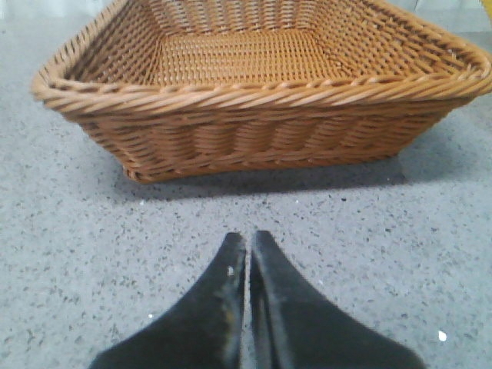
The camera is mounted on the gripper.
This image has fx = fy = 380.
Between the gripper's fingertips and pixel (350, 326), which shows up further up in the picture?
the gripper's fingertips
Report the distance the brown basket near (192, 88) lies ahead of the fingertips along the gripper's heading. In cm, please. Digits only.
8.1
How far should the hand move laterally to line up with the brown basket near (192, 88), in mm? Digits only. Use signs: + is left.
+23
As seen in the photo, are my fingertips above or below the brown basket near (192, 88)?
below
